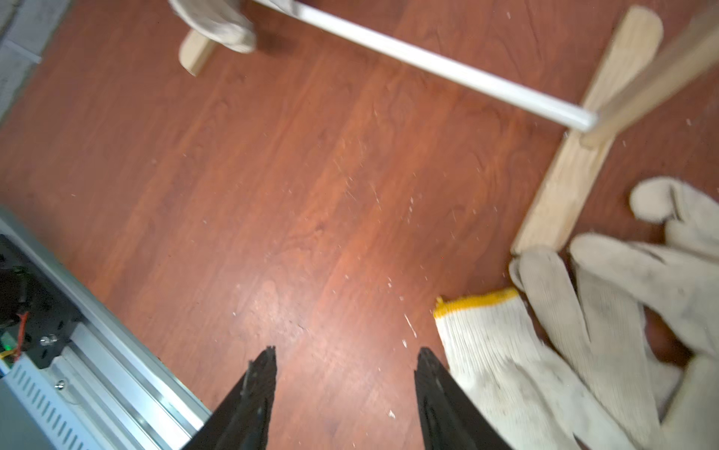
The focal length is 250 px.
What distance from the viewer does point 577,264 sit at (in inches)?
7.55

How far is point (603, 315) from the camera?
189 millimetres

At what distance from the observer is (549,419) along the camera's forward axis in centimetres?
18.7

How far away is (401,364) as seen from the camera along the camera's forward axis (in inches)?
8.80

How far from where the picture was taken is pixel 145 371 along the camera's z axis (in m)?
0.275

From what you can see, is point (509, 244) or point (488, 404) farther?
point (509, 244)

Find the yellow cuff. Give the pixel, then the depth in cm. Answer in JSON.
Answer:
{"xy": [476, 302], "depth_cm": 20.9}

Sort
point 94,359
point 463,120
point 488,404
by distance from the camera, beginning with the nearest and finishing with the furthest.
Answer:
1. point 488,404
2. point 463,120
3. point 94,359

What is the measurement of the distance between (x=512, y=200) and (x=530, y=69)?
12.0cm

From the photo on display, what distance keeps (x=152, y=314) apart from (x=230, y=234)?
4.97 inches

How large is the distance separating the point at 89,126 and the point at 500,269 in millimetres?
540

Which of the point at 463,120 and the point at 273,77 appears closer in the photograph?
the point at 463,120

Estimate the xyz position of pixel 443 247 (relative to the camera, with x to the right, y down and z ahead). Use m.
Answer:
(0.088, 0.023, 0.229)

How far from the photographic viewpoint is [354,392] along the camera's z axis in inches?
9.00

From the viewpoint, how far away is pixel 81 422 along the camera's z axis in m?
0.280

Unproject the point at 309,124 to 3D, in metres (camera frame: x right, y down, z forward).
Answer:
(-0.041, -0.098, 0.277)

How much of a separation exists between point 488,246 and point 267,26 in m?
0.342

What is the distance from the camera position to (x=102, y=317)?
0.299 m
